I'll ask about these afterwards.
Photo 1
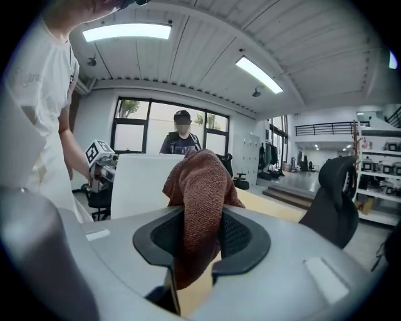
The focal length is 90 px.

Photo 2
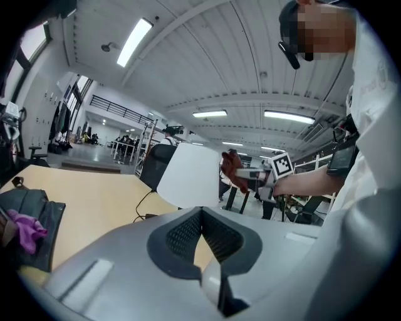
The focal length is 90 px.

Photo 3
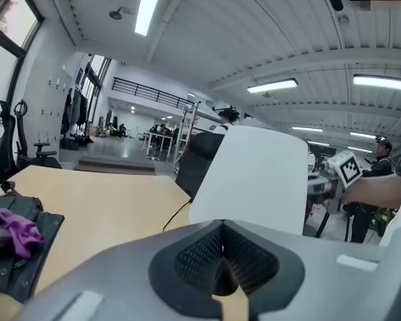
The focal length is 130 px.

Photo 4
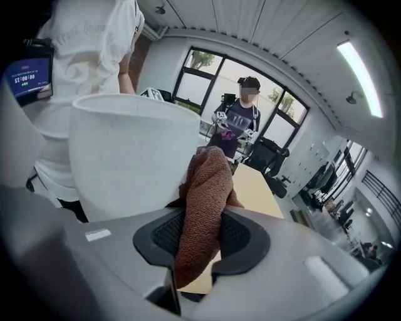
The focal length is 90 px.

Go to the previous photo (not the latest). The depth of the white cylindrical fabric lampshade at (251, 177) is sixteen centimetres.
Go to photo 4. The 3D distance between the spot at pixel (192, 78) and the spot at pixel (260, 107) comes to one hundred eighty-nine centimetres.
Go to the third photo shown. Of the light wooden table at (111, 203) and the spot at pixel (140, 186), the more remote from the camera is the spot at pixel (140, 186).
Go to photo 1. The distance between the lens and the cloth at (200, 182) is nine centimetres.
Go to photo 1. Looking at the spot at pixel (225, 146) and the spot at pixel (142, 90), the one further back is the spot at pixel (225, 146).
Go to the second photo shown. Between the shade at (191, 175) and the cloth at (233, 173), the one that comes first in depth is the shade.
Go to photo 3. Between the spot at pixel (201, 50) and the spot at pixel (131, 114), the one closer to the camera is the spot at pixel (201, 50).
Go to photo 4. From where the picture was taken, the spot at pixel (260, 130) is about two hundred twenty-two centimetres away.
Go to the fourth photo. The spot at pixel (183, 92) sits two hundred twenty-four centimetres from the camera.
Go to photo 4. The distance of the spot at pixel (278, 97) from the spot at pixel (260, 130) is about one hundred centimetres.
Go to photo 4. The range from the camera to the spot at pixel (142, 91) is two hundred thirteen centimetres.
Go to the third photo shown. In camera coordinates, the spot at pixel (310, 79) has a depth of one hundred seventy-six centimetres.
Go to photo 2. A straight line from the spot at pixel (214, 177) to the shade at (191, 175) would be seven centimetres long.
